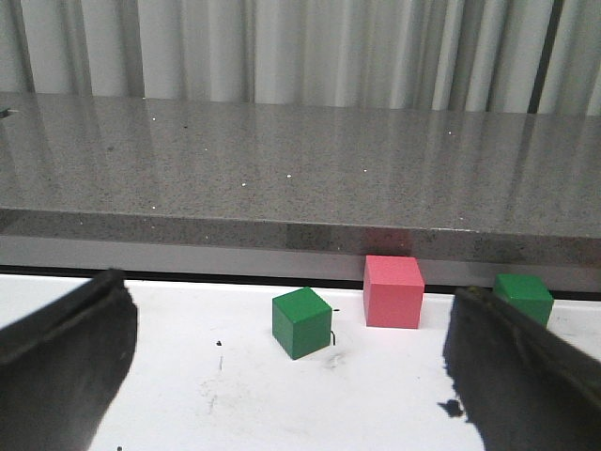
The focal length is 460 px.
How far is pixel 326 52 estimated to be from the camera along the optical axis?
3.467 feet

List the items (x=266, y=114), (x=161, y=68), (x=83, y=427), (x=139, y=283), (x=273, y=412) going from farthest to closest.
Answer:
(x=161, y=68)
(x=266, y=114)
(x=139, y=283)
(x=273, y=412)
(x=83, y=427)

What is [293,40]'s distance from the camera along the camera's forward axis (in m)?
1.050

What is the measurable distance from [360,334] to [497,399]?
45.0 centimetres

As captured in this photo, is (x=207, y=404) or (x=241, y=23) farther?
(x=241, y=23)

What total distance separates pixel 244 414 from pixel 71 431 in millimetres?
373

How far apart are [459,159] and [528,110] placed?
17.32 inches

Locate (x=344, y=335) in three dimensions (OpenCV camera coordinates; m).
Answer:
(0.048, 0.147, 0.519)

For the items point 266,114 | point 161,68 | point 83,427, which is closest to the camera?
point 83,427

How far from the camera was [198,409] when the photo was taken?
426mm

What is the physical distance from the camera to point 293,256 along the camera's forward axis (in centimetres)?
58.6

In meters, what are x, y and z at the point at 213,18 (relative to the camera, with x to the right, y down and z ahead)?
(-0.193, -0.411, 1.022)

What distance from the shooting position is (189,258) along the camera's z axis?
0.596m

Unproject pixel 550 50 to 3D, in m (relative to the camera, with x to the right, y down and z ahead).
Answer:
(0.558, -0.345, 1.040)

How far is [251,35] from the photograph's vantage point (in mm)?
1064

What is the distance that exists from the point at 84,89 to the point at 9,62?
0.177 meters

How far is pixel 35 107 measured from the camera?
3.340 feet

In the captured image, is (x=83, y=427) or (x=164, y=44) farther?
(x=164, y=44)

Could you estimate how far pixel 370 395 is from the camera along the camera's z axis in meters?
0.445

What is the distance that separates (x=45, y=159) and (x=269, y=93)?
20.35 inches

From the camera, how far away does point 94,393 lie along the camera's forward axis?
0.086 metres

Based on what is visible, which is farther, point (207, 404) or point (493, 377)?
point (207, 404)

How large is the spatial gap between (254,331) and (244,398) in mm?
93
